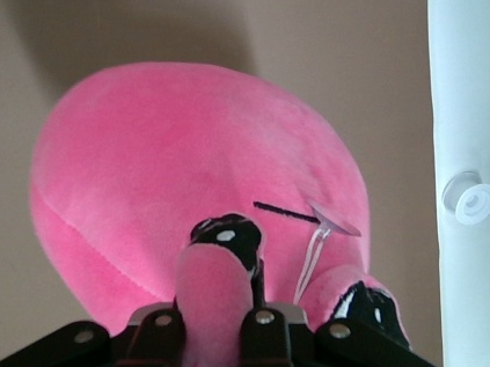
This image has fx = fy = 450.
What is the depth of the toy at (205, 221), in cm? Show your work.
Actual span ≈ 16.2 cm
Endpoints: (53, 262), (361, 179)
Span in the image = √((361 − 53)² + (262 − 179)²) = 319 px
Depth = focal length × actual span / span in the image = 450 × 16.2 / 319 = 22.9 cm
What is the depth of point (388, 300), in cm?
17.8
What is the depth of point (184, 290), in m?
0.12
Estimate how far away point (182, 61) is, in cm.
40.1
